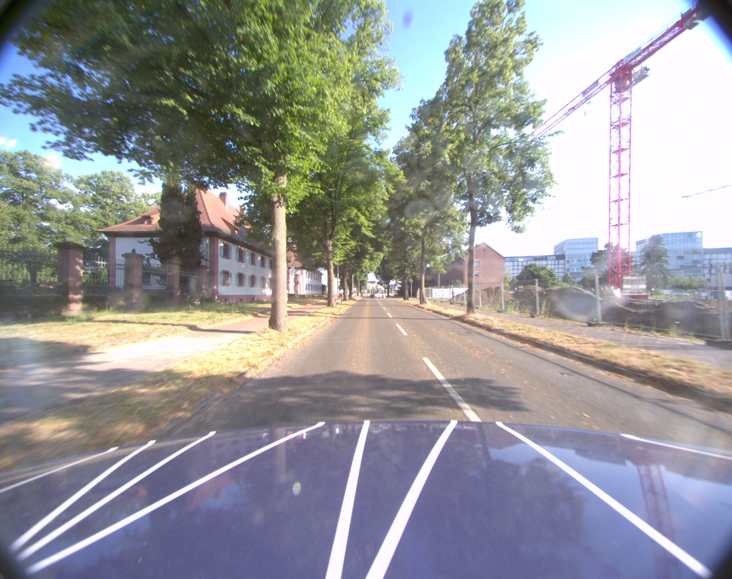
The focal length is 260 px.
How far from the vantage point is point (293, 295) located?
4826cm

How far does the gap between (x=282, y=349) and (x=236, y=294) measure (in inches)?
1025

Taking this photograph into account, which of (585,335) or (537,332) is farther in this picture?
(537,332)

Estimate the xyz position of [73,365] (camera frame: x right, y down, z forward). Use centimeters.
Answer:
(-614, 153, 537)

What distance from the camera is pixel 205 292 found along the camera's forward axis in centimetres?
2383

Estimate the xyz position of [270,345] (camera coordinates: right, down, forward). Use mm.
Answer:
(-2790, 1529, 7378)

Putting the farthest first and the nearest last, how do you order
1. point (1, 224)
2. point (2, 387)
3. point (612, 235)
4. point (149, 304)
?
point (612, 235), point (1, 224), point (149, 304), point (2, 387)

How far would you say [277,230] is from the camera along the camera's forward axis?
8506mm

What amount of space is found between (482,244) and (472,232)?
170 feet

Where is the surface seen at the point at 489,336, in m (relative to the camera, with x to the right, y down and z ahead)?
(4.76, 1.69, 10.00)

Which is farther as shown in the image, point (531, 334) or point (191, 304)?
point (191, 304)

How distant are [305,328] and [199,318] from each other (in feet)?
19.1

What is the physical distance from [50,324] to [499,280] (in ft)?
216

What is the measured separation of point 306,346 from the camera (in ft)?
25.6

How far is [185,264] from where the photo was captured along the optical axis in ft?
72.4

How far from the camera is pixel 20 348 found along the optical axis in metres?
6.37

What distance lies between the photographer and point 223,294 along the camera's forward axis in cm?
2701

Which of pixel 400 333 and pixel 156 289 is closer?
pixel 400 333

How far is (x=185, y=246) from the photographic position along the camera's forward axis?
21.7 meters

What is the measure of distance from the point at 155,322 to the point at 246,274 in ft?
73.7

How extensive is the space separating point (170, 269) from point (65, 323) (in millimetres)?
10240

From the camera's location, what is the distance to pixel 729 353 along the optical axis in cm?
593

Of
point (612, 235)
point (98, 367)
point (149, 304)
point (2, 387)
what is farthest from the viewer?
point (612, 235)
